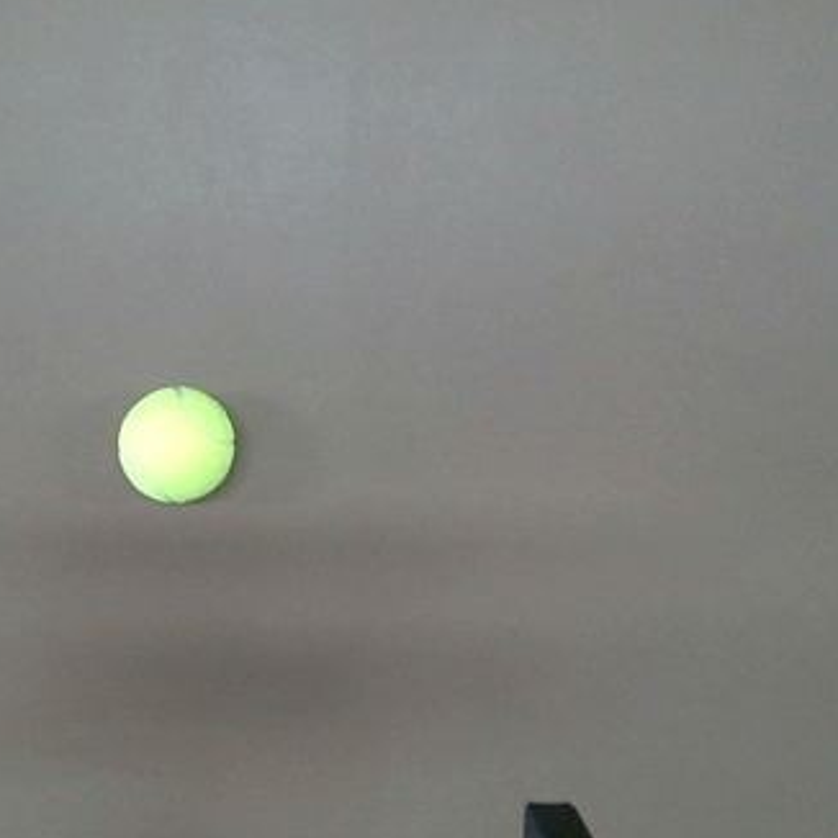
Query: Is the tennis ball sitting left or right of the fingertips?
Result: Should be left.
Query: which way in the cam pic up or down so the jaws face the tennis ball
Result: Up, toward the tennis ball.
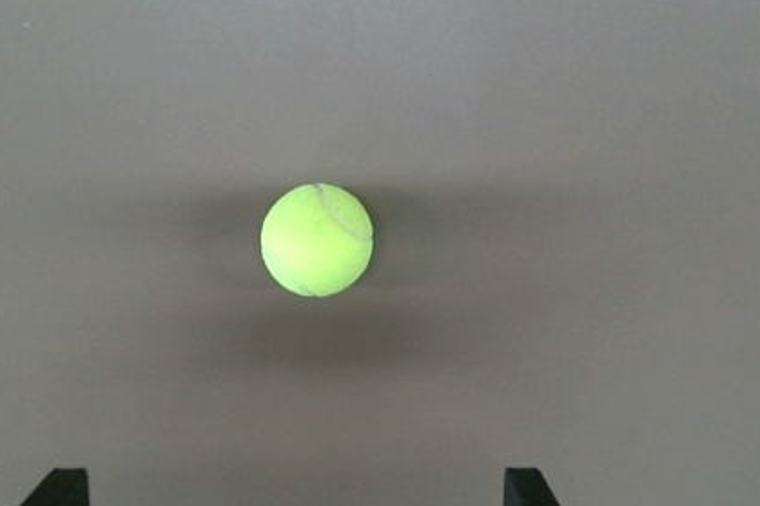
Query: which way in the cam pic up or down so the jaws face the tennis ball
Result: Up, toward the tennis ball.
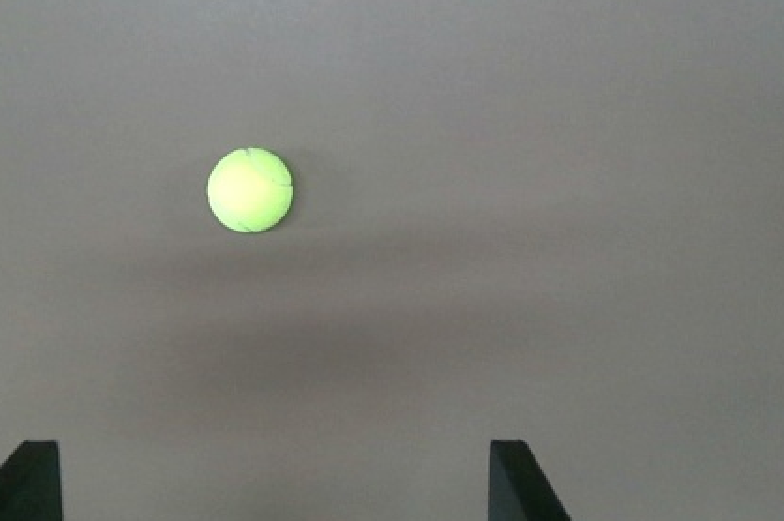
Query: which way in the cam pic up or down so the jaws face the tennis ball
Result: Up, toward the tennis ball.
